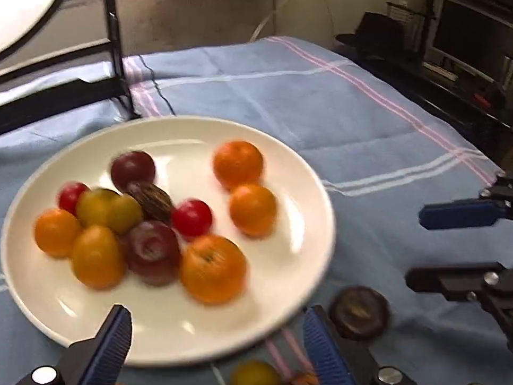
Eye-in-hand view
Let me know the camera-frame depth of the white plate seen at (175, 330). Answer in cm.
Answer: 19.6
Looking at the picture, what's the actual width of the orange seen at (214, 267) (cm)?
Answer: 4.0
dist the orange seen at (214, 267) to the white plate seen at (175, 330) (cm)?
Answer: 4.7
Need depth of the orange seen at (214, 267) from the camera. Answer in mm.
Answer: 193
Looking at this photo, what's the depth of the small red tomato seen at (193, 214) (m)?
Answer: 0.232
